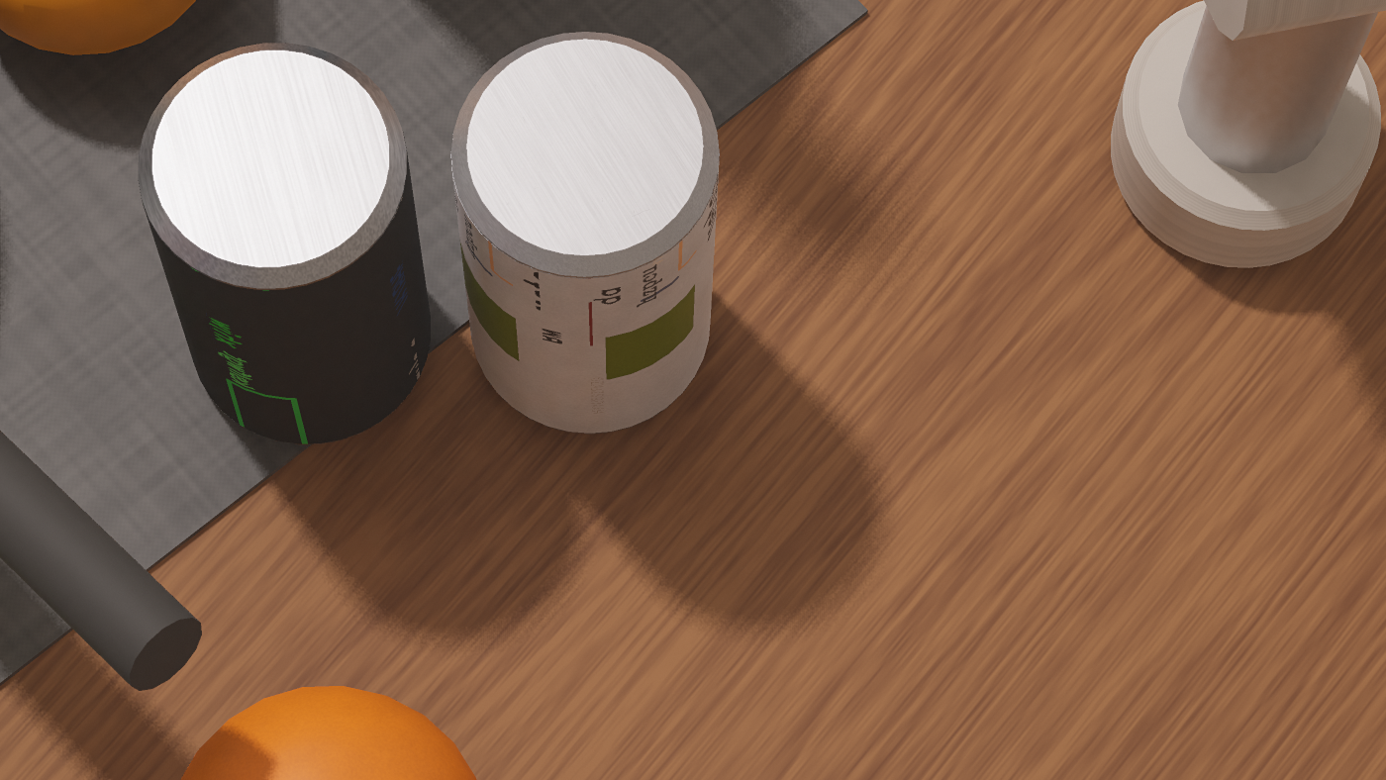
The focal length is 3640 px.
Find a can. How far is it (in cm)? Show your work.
Pixel: (587, 229)
Opposite edges: (460, 245), (715, 219)
Size in the image = √((715 − 460)² + (245 − 219)²) = 256 px
Real size ≈ 6.5 cm
Distance from the camera = focal length × real size ÷ size in the image = 3640 × 6.5 ÷ 256 = 92.4 cm
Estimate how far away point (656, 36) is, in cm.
103.9
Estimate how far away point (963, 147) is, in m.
1.031
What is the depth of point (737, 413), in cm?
100.2
